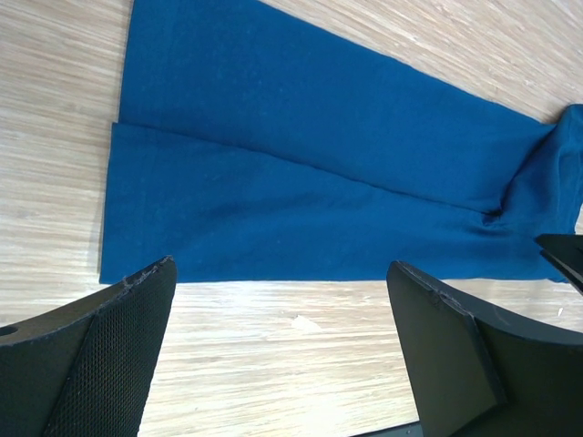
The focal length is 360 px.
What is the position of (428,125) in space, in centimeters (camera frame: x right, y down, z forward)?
(13.3, -9.3, 34.7)

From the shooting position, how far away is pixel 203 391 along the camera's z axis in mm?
302

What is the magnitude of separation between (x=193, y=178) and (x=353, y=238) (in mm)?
157

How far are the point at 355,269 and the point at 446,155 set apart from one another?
6.03 inches

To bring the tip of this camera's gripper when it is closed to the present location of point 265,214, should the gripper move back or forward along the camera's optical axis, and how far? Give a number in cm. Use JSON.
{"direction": "forward", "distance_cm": 13.8}

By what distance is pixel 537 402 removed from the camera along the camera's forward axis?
2.49 inches

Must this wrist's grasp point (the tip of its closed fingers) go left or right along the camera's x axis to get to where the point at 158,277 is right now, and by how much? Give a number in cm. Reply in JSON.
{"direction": "left", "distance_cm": 4.4}

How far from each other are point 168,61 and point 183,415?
0.277 meters

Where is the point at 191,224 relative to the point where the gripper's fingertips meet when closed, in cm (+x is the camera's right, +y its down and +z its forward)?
(-7.0, -1.5, 11.2)

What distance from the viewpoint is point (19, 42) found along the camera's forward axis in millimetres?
195

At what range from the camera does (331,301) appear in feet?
1.132

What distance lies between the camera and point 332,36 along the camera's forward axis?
0.916 ft

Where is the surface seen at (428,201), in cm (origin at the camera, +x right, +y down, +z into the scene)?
(13.9, -1.9, 36.5)

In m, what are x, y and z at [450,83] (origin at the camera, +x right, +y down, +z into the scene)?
(0.156, -0.136, 0.351)

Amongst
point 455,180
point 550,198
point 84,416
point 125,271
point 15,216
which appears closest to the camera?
point 84,416

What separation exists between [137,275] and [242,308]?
19.1cm

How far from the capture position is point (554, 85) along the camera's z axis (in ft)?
1.410

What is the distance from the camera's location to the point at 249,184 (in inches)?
10.82

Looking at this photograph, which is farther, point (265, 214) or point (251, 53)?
point (265, 214)

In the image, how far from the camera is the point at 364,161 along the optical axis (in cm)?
32.3

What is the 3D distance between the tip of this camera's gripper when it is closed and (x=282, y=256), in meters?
0.155

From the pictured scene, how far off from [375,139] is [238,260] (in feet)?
0.534

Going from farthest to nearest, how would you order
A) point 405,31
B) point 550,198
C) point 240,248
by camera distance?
1. point 550,198
2. point 405,31
3. point 240,248

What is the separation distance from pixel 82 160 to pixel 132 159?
0.096 ft

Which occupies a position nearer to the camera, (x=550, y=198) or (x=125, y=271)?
(x=125, y=271)

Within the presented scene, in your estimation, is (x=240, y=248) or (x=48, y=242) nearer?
(x=48, y=242)

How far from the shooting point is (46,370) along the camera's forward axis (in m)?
0.067
